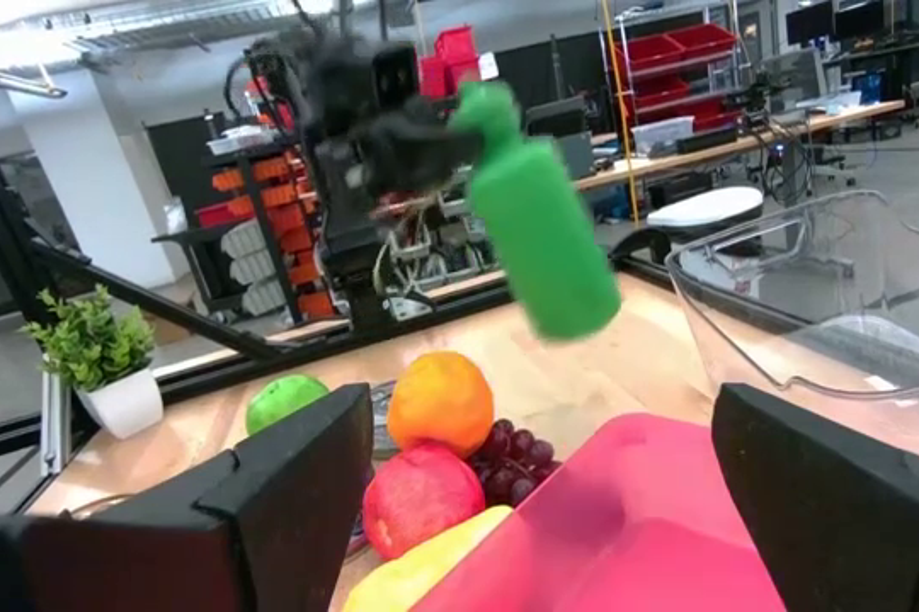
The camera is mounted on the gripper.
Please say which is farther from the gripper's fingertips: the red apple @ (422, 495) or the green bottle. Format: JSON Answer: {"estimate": "green bottle"}
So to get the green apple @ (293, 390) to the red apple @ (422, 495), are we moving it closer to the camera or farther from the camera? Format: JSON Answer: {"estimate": "closer"}
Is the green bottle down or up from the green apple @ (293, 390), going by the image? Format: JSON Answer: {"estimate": "up"}
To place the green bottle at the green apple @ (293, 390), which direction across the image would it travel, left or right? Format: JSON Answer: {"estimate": "left"}
